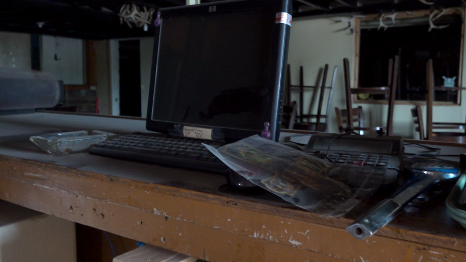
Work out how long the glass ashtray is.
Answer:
0.7 feet.
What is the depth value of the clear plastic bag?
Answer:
3.3 feet.
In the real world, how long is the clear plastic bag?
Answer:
1.1 feet.
